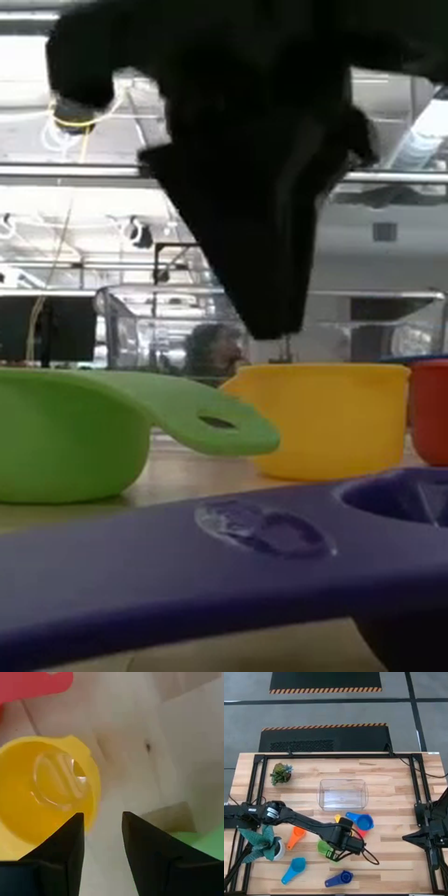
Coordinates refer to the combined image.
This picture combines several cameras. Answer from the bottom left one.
Judging by eye, the red cup at (7,697) is 11.2 centimetres from the camera.
Straight-line range from the fingertips to the yellow cup at (38,796): 7.8 centimetres.
Measured left/right from the fingertips, the red cup at (7,697) sits 5.3 centimetres left.
To face the red cup at (7,697) head-on, the arm should shift in its camera frame up.
